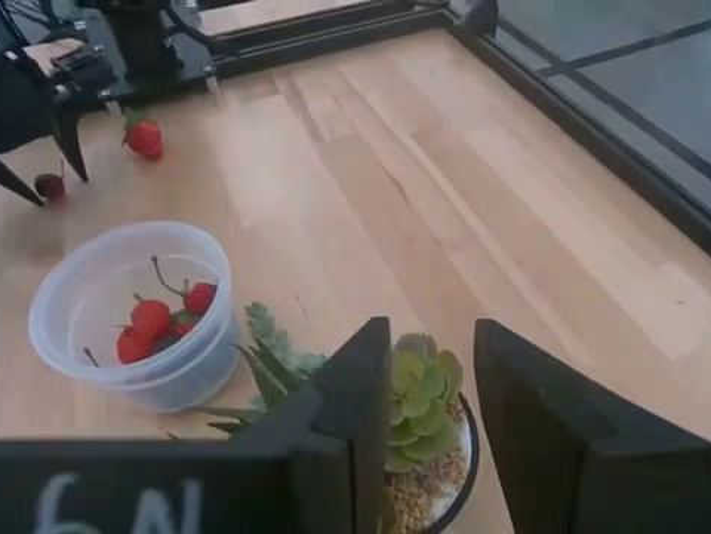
> The plant at 425,368: how far in front of the fingers, along the direction the hand points, in centimeters? Answer in JSON.
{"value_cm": 11.3}
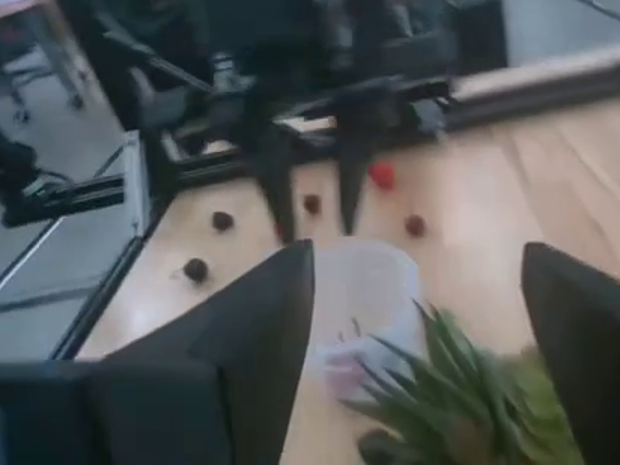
> The plant: how far in front of the fingers, along the direction the hand points, in centimeters? Answer in JSON.
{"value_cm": 7.7}
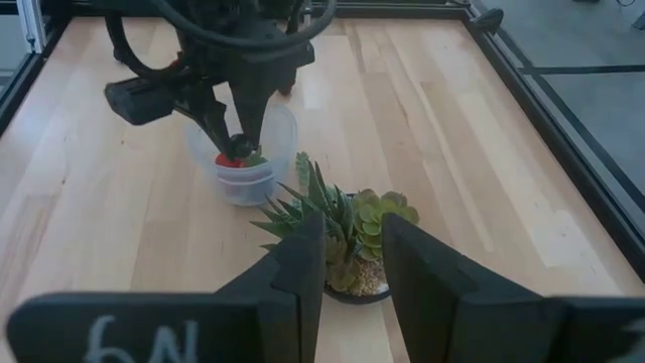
> The small potted plant: how far in front of the fingers, along the direction the hand points, in centimeters? Answer in JSON.
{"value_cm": 15.6}
